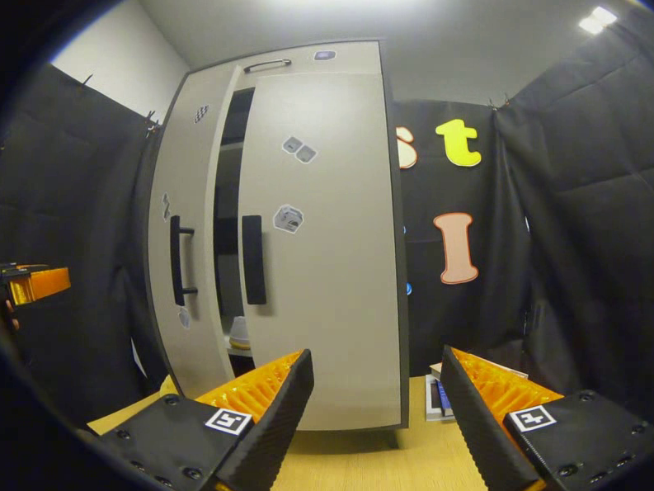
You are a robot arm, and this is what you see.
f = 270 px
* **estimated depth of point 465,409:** 8.4 cm.
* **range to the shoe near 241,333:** 46.2 cm.
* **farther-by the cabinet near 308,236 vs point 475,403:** 29.4 cm.
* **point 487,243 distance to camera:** 90.7 cm.
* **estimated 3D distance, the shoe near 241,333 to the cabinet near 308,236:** 26.6 cm.
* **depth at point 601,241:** 42.0 cm.
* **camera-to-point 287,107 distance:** 38.4 cm.
